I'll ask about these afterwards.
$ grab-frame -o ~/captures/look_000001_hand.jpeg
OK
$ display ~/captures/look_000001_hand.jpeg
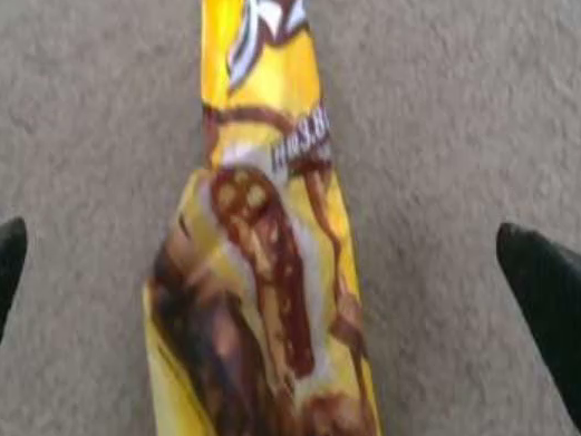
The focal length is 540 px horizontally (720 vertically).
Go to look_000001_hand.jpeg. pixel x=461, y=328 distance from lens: 173 mm
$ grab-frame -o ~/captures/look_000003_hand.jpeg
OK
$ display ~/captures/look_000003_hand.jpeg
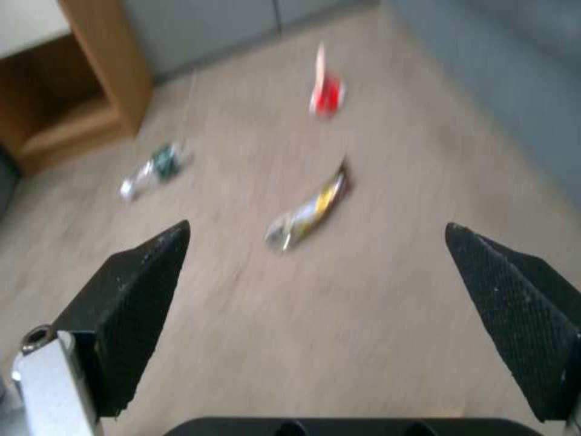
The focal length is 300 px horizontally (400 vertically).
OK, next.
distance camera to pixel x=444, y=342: 369 mm
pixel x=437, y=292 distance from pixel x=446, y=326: 37 mm
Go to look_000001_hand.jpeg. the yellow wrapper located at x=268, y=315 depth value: 132 mm
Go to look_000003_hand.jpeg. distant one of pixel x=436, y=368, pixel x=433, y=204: pixel x=433, y=204
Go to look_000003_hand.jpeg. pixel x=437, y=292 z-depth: 404 mm
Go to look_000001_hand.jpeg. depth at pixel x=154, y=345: 133 mm
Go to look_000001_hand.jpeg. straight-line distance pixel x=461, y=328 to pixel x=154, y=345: 93 mm
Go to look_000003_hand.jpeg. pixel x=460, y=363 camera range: 355 mm
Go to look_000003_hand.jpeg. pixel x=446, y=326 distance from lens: 381 mm
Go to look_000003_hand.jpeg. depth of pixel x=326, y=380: 378 mm
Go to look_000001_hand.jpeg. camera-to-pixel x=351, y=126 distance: 189 mm
